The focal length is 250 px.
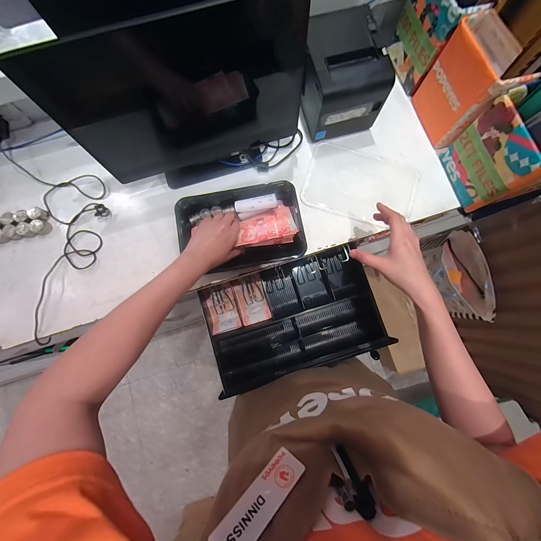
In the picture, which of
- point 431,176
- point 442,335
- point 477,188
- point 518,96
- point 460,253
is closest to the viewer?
point 442,335

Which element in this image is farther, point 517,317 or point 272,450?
point 517,317

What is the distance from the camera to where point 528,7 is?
0.366 m

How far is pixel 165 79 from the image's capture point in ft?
1.608

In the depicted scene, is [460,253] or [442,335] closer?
[442,335]

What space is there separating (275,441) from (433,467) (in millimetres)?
114

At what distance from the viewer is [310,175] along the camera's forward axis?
0.532m

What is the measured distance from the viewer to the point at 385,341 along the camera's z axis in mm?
532

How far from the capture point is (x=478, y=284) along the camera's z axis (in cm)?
90.7

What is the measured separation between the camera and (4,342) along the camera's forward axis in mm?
476

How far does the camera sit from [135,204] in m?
0.521

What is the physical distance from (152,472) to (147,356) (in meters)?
0.514

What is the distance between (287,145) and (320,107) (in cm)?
11.0

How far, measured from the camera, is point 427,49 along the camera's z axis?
18.53 inches

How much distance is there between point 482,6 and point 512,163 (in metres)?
0.256

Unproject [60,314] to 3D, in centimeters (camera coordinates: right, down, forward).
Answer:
(-40.4, 8.5, 47.9)

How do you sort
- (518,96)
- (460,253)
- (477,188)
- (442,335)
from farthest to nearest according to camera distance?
1. (460,253)
2. (477,188)
3. (518,96)
4. (442,335)

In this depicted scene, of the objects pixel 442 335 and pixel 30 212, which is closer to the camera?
pixel 442 335

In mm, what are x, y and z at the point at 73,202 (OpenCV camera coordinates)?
(-419, -144, 527)

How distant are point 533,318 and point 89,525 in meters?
1.279

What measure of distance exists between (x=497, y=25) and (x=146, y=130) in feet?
2.070

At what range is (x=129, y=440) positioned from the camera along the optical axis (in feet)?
3.914

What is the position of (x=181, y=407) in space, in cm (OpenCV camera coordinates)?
(-43.7, 67.5, 122.1)
